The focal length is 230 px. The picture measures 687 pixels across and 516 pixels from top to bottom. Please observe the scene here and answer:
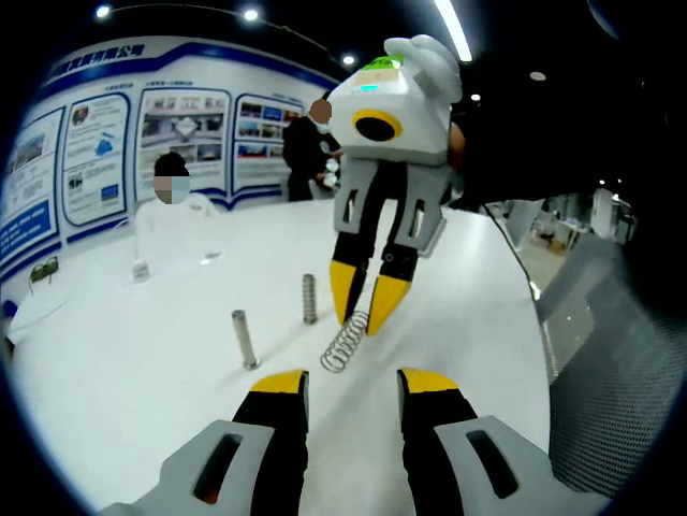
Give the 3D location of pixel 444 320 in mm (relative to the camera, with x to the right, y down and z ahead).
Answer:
(120, 71, 261)

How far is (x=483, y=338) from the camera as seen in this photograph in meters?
0.226

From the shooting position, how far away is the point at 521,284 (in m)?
0.367

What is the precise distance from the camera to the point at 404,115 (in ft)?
0.311

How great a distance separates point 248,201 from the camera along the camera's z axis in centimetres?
218.5

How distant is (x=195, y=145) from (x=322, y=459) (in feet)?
7.454

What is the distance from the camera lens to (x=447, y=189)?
0.140 meters

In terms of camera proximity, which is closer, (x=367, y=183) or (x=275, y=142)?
(x=367, y=183)

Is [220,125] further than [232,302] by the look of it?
Yes

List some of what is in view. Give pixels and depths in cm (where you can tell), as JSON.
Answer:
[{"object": "bare pin", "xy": [245, 339], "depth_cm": 16.5}, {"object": "spring", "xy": [346, 342]}, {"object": "spring-covered pin", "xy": [309, 298], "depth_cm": 23.9}]

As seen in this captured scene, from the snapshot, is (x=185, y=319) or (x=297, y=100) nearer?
(x=185, y=319)

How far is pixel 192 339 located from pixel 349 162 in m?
0.236

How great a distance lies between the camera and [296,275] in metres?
0.365

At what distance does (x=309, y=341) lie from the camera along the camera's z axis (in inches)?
8.70

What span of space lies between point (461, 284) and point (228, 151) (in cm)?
228.5

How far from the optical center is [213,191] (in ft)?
5.991

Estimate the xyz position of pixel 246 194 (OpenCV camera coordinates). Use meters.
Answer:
(-1.073, -0.728, 2.135)

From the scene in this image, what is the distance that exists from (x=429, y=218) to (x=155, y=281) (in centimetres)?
43.7
